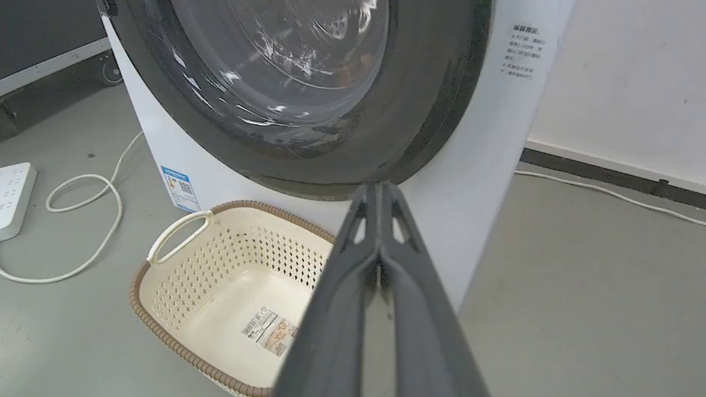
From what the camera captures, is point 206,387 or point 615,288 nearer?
point 206,387

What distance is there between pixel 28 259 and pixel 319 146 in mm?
687

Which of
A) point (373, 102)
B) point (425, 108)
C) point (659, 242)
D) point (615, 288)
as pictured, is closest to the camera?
point (425, 108)

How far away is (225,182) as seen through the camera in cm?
65.2

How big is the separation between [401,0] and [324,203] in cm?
33.2

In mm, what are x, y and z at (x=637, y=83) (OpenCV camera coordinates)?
(613, -247, 731)

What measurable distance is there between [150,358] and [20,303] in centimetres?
29.0

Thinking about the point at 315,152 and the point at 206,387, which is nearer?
the point at 315,152

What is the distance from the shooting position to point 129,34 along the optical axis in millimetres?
483

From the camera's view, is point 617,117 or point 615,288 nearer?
point 615,288

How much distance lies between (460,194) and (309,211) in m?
0.255

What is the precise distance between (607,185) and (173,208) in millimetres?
1047

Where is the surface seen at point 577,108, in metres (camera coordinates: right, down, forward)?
(0.529, -0.212, 0.819)

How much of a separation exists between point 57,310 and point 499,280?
2.629ft

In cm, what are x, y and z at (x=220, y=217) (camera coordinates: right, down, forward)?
(-22.2, 3.2, 62.4)

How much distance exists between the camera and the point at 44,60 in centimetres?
100.5

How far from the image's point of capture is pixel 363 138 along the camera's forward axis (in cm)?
41.4

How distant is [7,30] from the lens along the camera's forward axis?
89.9 cm

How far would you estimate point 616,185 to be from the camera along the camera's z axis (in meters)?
0.883

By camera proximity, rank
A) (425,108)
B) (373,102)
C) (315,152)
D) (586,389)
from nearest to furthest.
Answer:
(425,108), (373,102), (315,152), (586,389)

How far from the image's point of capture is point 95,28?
1100 millimetres

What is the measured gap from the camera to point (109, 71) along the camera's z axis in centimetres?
124.1

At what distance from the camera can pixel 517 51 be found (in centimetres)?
31.6
